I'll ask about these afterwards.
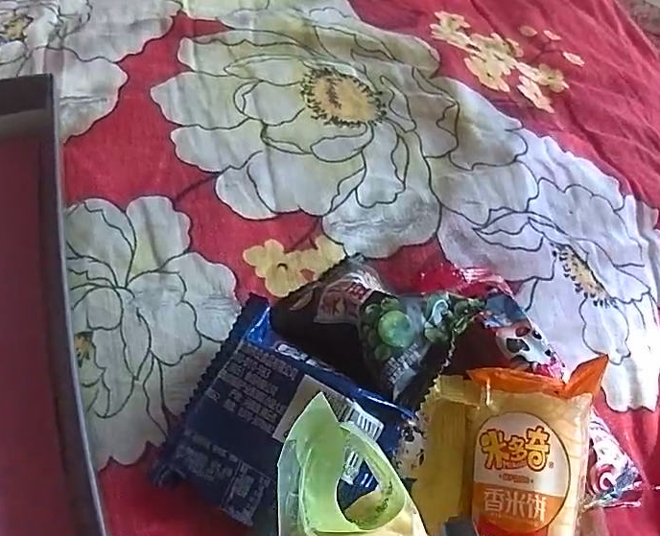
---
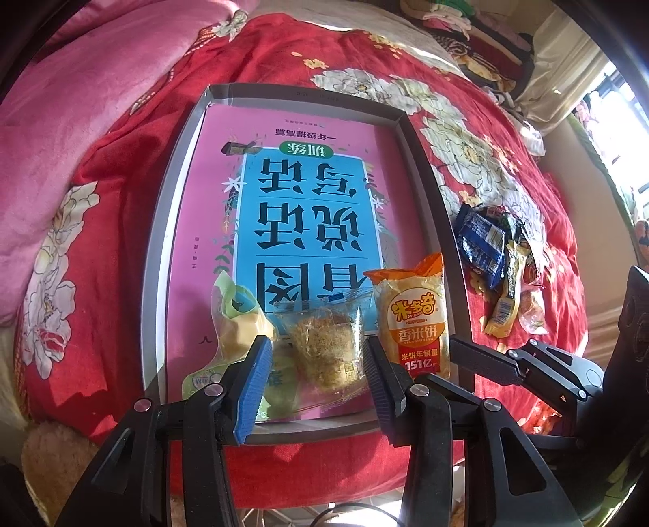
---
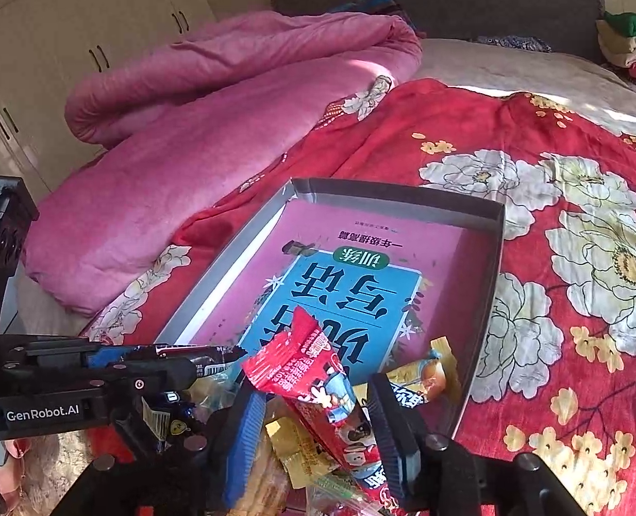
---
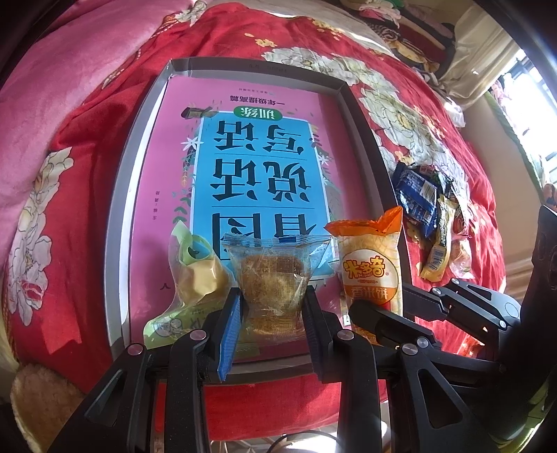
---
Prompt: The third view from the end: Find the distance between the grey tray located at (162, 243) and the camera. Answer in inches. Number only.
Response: 5.8

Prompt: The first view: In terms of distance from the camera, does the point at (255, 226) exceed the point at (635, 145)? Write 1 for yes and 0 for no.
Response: 0

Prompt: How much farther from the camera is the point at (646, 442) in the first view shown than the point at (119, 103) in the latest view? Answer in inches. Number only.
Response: 3.6

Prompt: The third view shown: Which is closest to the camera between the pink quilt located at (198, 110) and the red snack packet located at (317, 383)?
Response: red snack packet

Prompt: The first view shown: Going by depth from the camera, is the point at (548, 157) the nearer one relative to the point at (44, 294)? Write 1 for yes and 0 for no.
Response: 0

